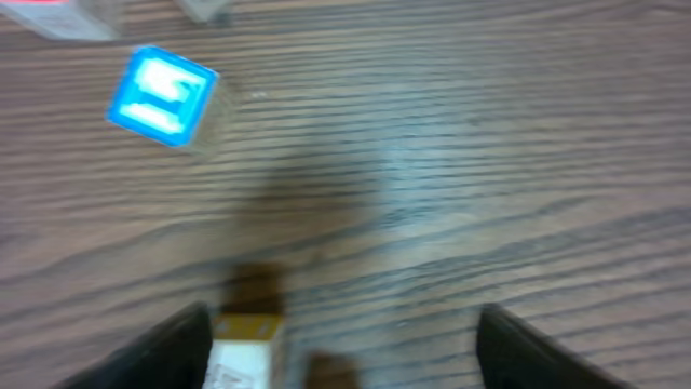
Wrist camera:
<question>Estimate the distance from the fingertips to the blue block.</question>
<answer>98 millimeters</answer>
